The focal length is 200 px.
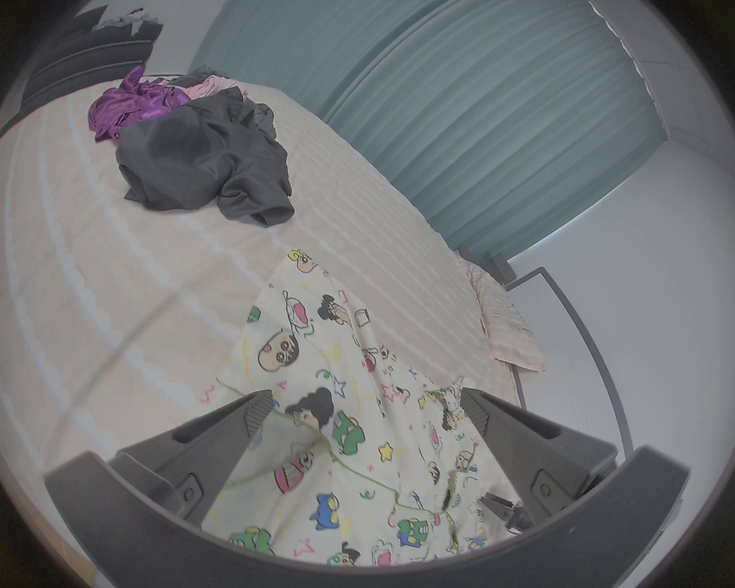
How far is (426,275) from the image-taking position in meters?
0.634

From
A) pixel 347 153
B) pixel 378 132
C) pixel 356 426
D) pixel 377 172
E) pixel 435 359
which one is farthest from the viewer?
pixel 378 132

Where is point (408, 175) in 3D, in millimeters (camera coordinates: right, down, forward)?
(278, -804, 1234)

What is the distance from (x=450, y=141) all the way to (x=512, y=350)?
125.8 centimetres

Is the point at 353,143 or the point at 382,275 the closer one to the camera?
the point at 382,275

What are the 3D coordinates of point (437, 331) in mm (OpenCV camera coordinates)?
(176, 94, 489)

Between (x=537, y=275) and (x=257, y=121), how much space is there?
163.6 cm

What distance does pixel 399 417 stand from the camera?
259 mm

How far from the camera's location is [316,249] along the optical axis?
336 mm

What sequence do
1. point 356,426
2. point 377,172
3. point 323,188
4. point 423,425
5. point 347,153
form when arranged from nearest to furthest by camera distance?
point 356,426
point 423,425
point 323,188
point 347,153
point 377,172

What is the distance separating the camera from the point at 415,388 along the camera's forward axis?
0.316 m

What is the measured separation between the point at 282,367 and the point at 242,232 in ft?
0.625

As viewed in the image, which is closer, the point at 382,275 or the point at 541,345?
the point at 382,275

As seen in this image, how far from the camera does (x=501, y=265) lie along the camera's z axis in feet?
4.606

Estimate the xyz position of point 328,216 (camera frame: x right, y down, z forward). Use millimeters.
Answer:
(-84, -167, 413)

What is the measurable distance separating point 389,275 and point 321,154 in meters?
0.488

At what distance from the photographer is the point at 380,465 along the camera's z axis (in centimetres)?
19.2

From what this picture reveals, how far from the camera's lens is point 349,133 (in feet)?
3.671

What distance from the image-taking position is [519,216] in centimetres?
124.2

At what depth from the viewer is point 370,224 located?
1.761ft

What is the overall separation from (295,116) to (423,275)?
2.808 feet

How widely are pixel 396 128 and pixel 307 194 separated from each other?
1107 mm

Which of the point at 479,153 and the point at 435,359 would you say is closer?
the point at 435,359
